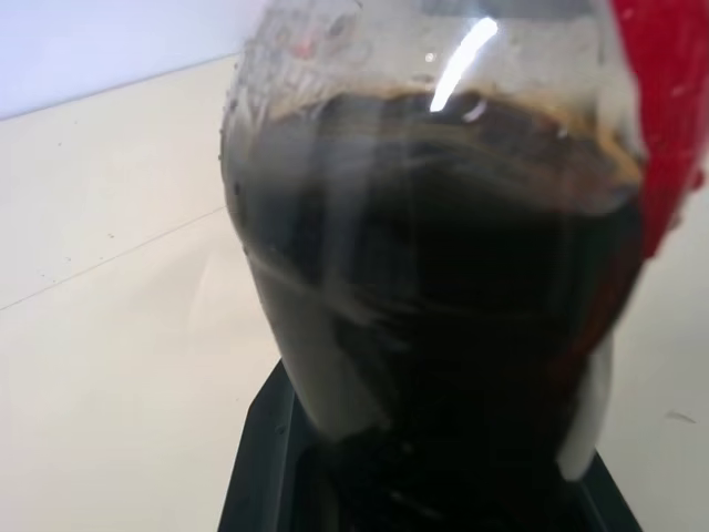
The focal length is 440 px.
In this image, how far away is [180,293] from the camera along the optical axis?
0.20 metres

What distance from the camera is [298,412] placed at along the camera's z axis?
6.9 centimetres

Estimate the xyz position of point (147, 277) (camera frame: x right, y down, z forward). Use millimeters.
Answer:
(-98, 4, 206)

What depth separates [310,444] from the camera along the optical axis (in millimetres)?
65

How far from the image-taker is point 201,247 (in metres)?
0.22

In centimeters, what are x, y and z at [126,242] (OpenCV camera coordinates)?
(-12.1, -1.4, 23.2)

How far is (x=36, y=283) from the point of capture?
21.0 centimetres

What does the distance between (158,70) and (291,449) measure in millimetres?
577

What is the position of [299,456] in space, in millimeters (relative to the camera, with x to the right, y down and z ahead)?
(-8, 27, 62)

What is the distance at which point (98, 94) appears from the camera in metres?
0.46

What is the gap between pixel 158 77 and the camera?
1.661 feet

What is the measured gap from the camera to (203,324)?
177 millimetres

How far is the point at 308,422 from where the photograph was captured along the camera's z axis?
69 mm
